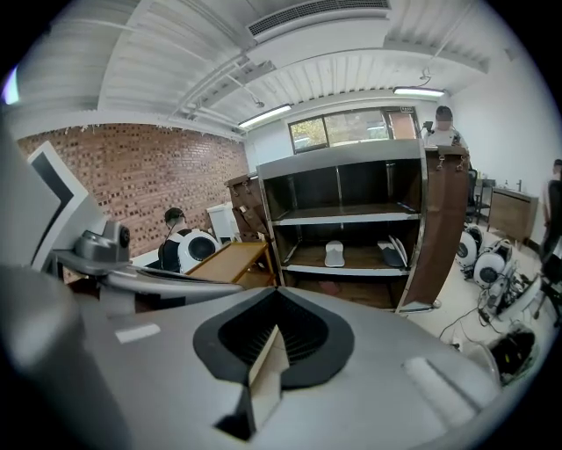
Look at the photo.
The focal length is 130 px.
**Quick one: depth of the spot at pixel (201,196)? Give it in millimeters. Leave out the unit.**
2354

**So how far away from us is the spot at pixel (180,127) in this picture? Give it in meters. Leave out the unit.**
1.816

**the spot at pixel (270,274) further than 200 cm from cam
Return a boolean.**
False

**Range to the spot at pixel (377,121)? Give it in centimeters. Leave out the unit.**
244.3

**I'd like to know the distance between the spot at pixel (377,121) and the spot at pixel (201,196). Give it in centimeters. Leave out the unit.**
454.2

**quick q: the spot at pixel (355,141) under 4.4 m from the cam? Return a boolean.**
True

